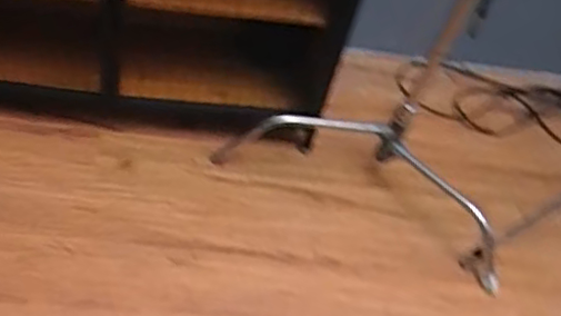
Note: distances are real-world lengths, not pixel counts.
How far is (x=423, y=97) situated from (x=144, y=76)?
2.928 ft

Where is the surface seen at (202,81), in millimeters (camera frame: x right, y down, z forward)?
(-215, -207, 1825)

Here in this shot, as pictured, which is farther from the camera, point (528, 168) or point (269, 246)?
point (528, 168)

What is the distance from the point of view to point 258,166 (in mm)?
1932

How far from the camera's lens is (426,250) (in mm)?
1865

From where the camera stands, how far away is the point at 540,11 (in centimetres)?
243.4

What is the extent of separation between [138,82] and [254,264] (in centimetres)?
58.6

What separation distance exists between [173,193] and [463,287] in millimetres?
772

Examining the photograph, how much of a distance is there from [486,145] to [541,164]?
0.525ft

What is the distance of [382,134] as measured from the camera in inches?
73.60

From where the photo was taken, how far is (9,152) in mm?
1785

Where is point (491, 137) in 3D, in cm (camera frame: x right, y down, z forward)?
(62.3, -6.6, 218.7)

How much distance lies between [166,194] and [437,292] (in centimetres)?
72.9

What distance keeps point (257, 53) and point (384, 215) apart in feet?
1.843

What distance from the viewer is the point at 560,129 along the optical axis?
2241 millimetres

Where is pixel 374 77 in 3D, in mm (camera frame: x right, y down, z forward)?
(283, -254, 2182)

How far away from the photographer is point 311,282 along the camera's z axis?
67.99 inches

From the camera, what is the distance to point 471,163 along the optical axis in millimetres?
2067

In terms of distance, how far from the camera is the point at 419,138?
6.792 feet
